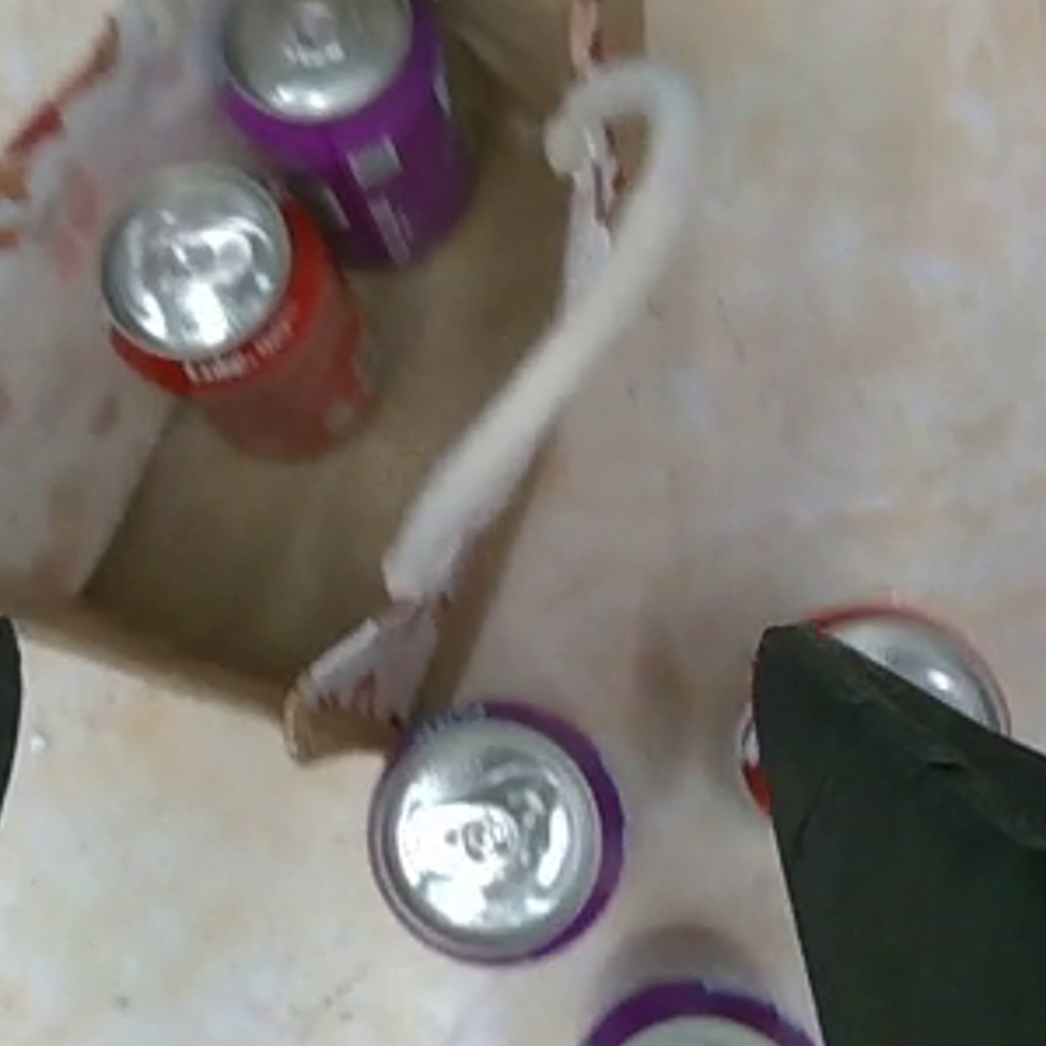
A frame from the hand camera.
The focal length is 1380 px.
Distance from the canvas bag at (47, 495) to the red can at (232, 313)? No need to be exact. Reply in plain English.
94 mm
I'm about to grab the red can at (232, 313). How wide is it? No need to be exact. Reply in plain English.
Probably around 58 mm.
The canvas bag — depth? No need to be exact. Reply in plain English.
Approximately 414 mm.
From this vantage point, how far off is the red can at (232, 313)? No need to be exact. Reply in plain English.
365 mm, roughly.
